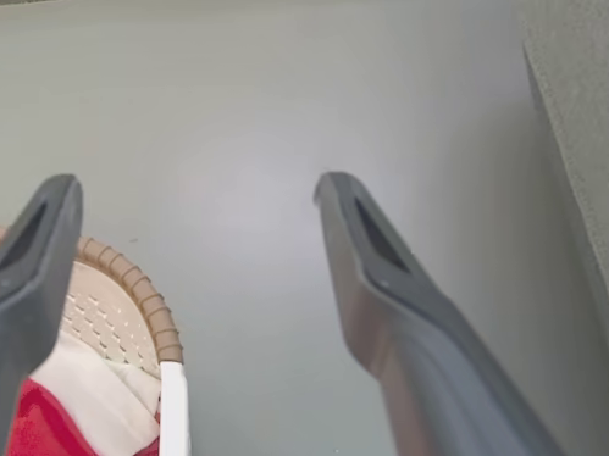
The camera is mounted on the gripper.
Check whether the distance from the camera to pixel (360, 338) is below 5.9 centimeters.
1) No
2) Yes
1) No
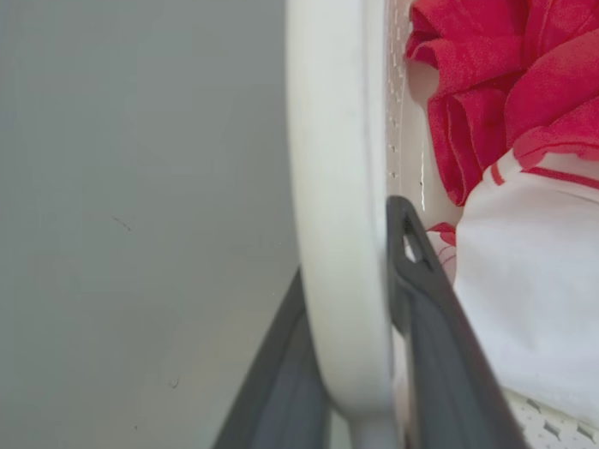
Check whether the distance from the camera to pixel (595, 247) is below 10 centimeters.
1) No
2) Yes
1) No
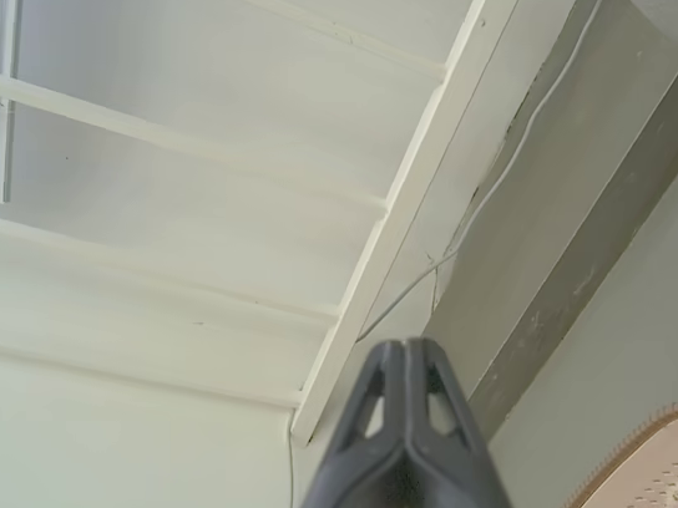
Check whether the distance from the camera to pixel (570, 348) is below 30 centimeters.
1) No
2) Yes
1) No
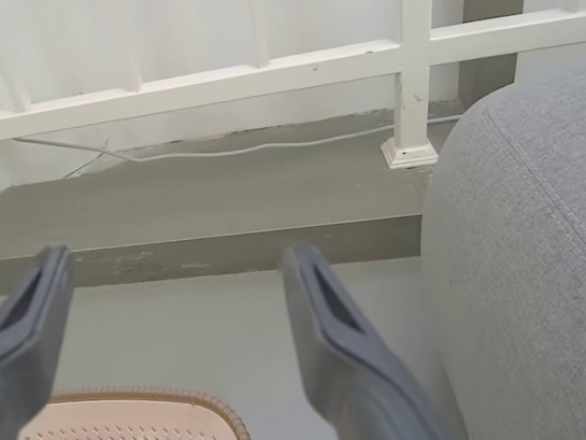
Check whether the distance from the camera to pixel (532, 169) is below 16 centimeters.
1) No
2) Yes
1) No
